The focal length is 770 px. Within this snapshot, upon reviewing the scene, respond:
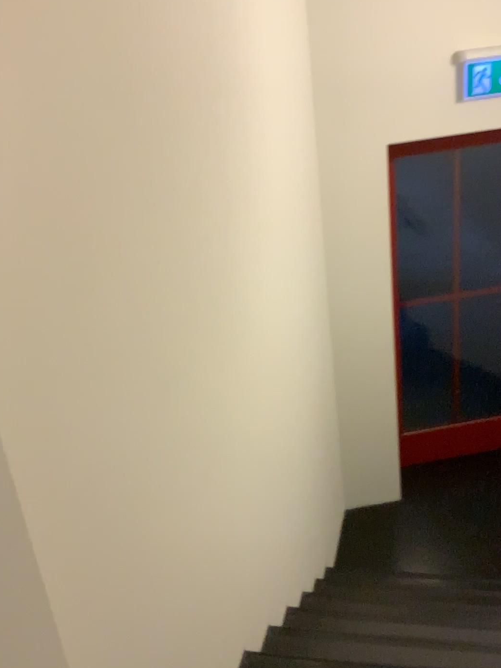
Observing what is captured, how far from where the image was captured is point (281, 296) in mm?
3023

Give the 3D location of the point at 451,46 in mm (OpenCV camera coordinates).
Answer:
(948, -1356, 3653)

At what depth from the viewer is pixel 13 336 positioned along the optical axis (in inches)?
45.7

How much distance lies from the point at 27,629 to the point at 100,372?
67cm

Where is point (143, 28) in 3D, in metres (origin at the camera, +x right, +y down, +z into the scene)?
(-0.23, -0.65, 1.68)

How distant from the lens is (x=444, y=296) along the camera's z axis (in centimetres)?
463

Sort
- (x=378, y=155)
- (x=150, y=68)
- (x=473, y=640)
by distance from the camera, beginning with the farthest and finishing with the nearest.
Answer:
(x=378, y=155)
(x=473, y=640)
(x=150, y=68)

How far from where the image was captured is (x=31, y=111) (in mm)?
1224

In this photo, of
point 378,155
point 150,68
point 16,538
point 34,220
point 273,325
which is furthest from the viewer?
point 378,155

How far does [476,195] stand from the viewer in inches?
174

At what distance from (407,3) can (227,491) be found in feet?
8.18

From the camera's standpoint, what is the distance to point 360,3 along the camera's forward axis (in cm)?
353

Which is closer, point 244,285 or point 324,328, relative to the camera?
point 244,285

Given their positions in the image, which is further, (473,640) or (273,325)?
(273,325)

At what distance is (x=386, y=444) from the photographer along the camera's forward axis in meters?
4.47

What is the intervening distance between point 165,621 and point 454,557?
2615 mm

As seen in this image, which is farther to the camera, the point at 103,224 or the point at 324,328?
the point at 324,328

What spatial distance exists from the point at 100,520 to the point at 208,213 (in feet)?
3.14

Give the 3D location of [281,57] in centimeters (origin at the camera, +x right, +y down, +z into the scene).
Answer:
(13, -112, 316)

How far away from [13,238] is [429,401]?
4024 mm

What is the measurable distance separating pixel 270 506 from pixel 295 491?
401 mm

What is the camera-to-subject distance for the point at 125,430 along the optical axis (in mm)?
1557

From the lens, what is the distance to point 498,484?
4634 millimetres
